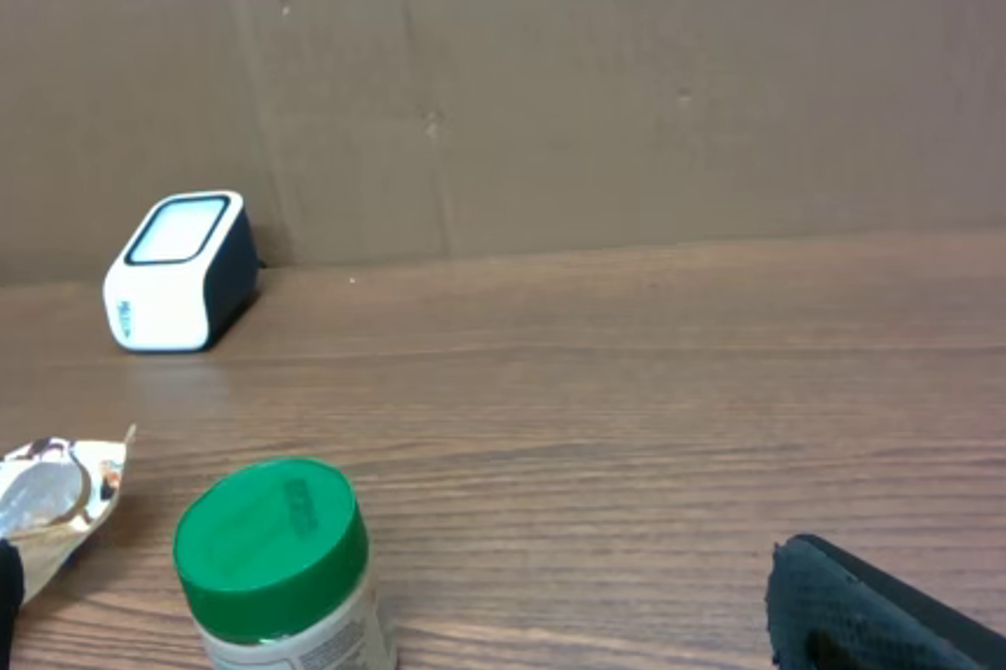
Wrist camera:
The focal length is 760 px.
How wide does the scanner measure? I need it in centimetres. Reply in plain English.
12.3 cm wide.
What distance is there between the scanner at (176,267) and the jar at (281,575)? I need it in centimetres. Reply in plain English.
Around 37.3 cm.
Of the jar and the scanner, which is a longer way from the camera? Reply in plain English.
The scanner is more distant.
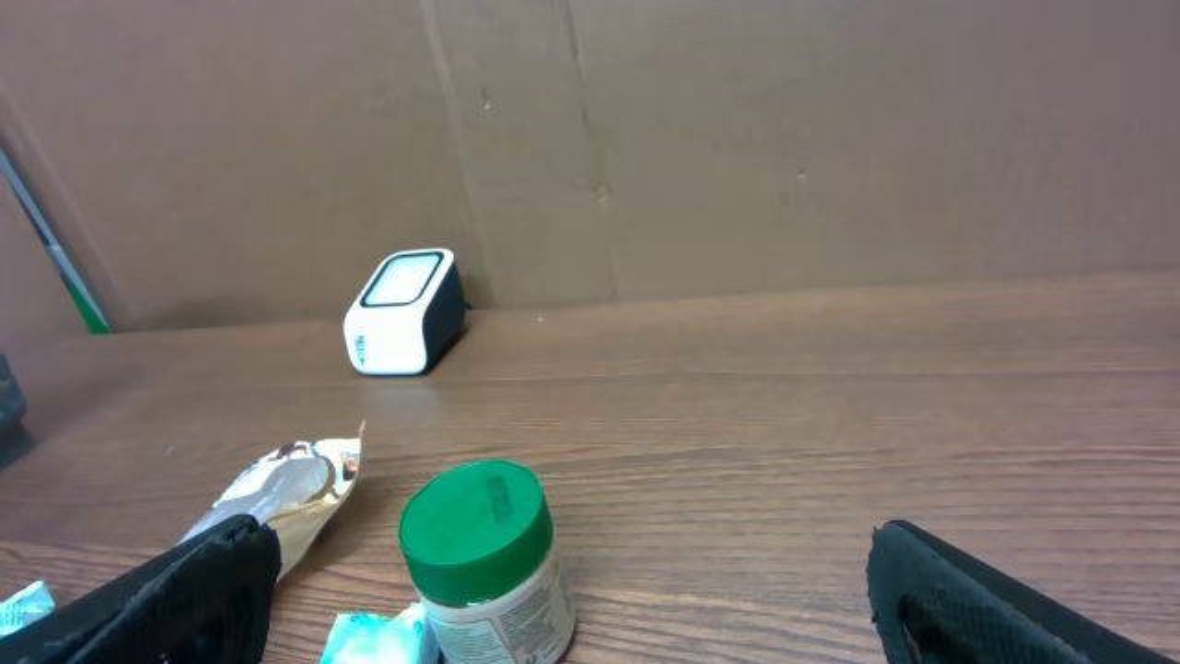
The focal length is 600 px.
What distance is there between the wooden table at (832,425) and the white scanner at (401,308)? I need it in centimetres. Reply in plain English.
Around 39.1 cm.
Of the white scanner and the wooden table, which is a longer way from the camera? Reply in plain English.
The white scanner is more distant.
